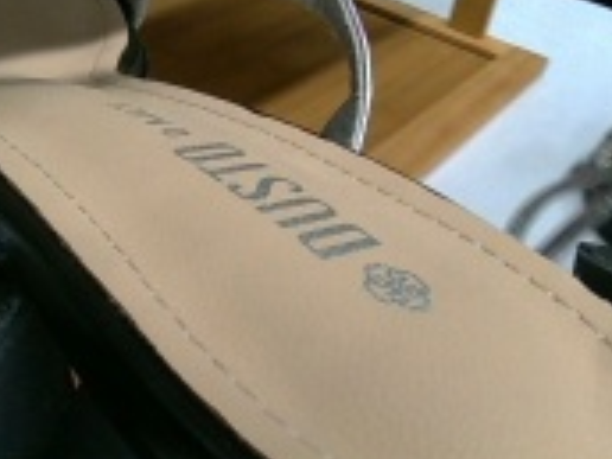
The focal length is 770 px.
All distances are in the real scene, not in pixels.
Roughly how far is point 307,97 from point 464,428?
11.52 inches

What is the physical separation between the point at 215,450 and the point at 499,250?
0.045 metres

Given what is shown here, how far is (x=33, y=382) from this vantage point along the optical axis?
7.6 centimetres

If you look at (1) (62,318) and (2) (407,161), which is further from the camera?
(2) (407,161)

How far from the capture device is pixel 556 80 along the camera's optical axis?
41.9 cm

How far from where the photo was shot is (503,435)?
0.218 feet

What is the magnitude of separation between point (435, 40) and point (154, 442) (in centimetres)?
38.8

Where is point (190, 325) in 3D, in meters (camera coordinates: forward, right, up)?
(0.069, -0.011, -0.009)

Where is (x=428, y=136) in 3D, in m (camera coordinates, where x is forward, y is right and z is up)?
(0.328, 0.051, 0.039)

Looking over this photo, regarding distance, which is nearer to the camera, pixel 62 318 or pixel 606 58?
pixel 62 318

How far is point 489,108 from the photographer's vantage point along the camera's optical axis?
36.1 centimetres

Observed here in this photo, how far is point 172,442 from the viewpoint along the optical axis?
63mm

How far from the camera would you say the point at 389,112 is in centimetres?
35.1

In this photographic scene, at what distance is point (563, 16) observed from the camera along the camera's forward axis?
498 millimetres

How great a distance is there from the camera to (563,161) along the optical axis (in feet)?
1.142

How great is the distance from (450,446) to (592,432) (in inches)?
0.57

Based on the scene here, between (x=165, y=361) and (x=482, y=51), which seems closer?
(x=165, y=361)

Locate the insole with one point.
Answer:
(332,314)
